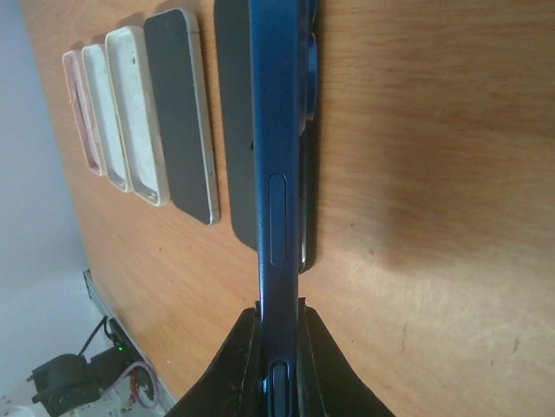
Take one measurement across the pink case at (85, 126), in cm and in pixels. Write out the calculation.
Physical size: about 15.5 cm
Endpoints: (70, 51), (95, 173)
Size in the image = sqrt((95 - 70)^2 + (173 - 51)^2) = 125 px
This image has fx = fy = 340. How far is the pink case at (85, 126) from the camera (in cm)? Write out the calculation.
Depth = focal length * physical size / size in the image = 340 * 15.5 / 125 = 42.2 cm
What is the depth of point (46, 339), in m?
0.850
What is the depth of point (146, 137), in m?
0.314
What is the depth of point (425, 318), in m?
0.144
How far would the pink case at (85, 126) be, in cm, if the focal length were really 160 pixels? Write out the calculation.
Depth = focal length * physical size / size in the image = 160 * 15.5 / 125 = 19.8 cm
